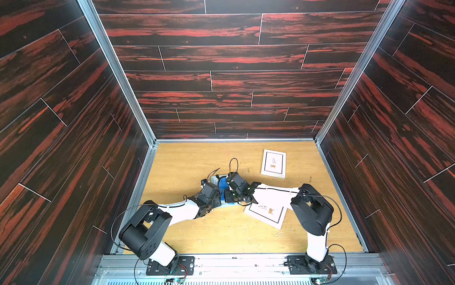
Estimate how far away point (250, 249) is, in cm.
80.4
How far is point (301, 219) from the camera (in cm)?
50.6
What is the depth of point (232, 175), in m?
0.758
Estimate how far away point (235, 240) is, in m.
0.820
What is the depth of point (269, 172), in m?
1.045
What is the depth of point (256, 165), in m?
1.103
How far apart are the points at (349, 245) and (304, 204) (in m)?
0.543
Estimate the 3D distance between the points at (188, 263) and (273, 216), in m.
0.450
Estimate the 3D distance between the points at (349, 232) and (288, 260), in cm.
35.1
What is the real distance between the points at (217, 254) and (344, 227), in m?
0.636
